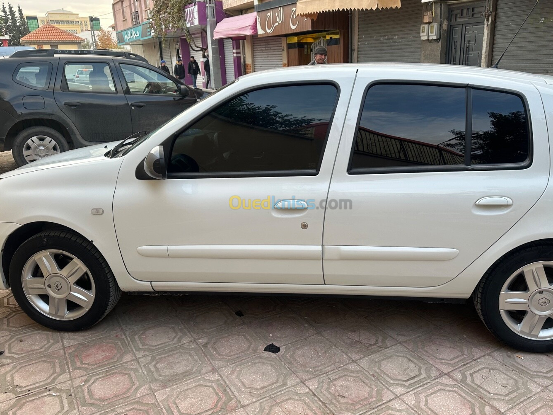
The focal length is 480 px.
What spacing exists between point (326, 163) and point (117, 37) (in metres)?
45.1

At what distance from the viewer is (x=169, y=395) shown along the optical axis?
103 inches

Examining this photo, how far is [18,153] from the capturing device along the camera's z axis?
7.29 metres

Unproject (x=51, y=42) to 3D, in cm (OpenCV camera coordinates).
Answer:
(-3155, -2326, 6812)

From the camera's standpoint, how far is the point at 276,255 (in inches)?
113

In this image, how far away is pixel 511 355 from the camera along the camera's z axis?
288cm

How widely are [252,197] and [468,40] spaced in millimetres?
10372

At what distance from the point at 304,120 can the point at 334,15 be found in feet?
43.5

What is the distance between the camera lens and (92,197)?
295 centimetres

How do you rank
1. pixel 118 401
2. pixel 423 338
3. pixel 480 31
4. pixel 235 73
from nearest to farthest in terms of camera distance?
1. pixel 118 401
2. pixel 423 338
3. pixel 480 31
4. pixel 235 73

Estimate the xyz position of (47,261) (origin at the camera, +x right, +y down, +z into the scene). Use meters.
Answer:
(-1.45, 0.34, 3.09)

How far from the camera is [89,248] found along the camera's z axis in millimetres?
3039

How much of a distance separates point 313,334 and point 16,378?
1.77 metres

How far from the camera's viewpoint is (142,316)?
11.3ft

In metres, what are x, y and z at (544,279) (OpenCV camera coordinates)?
(1.54, 0.42, 2.72)

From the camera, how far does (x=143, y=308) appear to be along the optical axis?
3.58 metres

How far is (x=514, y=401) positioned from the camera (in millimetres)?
2486

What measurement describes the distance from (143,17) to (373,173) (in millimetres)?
41022

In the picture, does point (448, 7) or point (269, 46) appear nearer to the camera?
point (448, 7)

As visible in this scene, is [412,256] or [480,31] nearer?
[412,256]

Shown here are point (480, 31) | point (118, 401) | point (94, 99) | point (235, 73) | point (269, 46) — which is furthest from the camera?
point (235, 73)

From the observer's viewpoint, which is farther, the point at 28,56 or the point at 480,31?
the point at 480,31

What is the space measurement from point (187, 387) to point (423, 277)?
149 cm
